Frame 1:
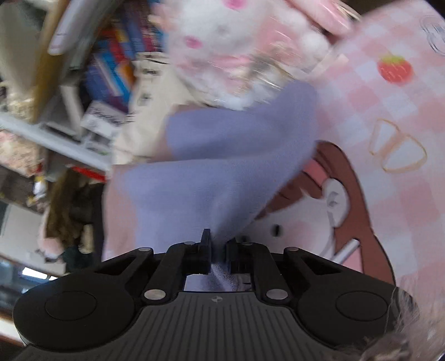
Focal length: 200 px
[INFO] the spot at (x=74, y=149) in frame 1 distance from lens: 415 millimetres.
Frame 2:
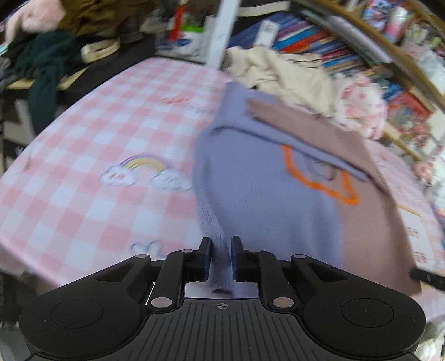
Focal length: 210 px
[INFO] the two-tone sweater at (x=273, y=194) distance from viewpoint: 234 millimetres.
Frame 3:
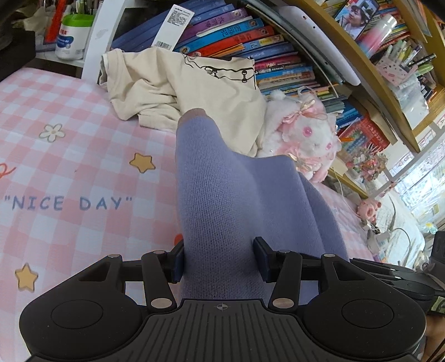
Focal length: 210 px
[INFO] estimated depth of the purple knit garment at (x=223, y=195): 138 millimetres.
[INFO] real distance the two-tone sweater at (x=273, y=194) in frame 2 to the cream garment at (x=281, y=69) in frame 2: 404 millimetres.
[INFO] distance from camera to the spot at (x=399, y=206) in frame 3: 1109 millimetres.
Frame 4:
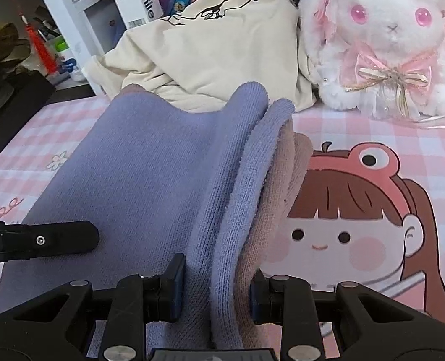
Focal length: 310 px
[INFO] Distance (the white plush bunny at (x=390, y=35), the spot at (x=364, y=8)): 33 millimetres.
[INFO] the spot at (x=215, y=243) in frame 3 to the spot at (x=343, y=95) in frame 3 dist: 550 millimetres.
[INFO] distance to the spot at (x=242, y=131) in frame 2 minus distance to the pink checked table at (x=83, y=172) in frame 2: 110 millimetres.
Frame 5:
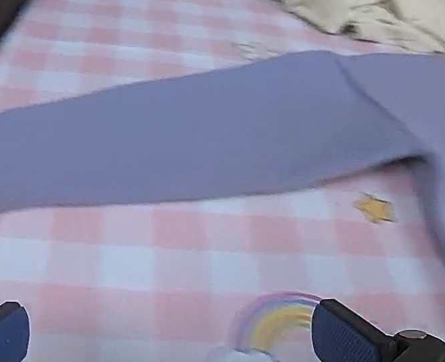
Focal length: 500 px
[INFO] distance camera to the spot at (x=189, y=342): 208 millimetres.
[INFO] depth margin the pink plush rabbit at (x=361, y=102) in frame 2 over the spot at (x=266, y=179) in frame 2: 189 millimetres.
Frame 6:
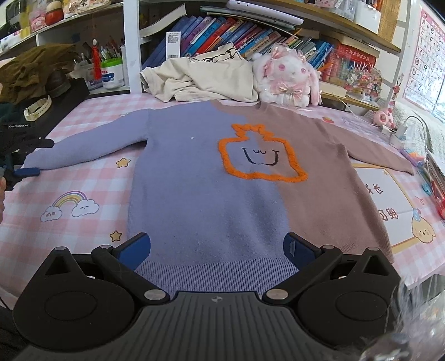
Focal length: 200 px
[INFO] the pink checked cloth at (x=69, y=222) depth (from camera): 229 millimetres.
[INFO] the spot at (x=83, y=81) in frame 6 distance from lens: 521 millimetres.
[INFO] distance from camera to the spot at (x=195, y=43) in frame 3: 335 millimetres.
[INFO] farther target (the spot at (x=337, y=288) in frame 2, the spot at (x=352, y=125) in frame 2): The spot at (x=352, y=125) in frame 2.
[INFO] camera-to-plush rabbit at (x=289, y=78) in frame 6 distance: 478 millimetres.
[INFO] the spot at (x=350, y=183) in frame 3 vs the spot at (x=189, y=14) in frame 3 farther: The spot at (x=350, y=183) in frame 3.
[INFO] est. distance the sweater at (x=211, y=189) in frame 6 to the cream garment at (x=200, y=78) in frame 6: 374 millimetres.
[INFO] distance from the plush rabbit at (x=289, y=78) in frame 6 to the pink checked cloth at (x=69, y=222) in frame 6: 577 millimetres.
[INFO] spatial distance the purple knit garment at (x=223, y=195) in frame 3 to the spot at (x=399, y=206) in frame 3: 1623 millimetres.
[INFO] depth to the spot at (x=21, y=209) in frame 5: 239 millimetres.
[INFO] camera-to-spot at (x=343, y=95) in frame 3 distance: 450 millimetres.
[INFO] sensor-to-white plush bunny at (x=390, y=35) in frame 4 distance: 230 millimetres.
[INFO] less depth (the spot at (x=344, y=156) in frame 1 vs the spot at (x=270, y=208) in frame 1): The spot at (x=344, y=156) in frame 1.
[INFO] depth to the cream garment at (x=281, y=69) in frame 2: 459 millimetres.
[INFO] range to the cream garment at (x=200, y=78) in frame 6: 507 millimetres.
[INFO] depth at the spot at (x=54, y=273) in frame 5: 217 millimetres.
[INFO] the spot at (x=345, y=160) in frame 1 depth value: 139 millimetres.
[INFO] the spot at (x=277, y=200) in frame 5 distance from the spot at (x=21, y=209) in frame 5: 142 millimetres.
